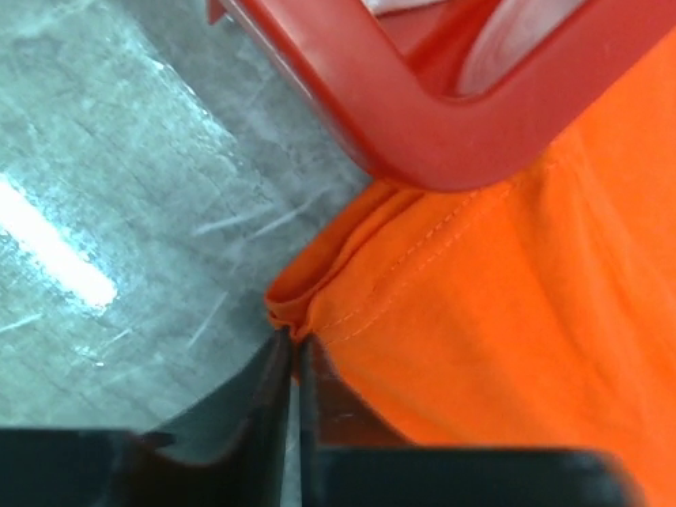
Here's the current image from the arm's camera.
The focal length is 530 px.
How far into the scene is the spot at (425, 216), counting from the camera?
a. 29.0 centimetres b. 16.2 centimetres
b. 16.2 centimetres
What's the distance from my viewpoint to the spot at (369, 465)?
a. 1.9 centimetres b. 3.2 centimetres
b. 3.2 centimetres
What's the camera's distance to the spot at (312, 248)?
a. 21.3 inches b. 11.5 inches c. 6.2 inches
c. 6.2 inches
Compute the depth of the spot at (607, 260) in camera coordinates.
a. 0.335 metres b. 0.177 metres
b. 0.177 metres
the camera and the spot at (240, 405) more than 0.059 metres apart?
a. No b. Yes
b. Yes
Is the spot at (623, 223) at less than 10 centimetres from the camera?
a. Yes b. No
b. No
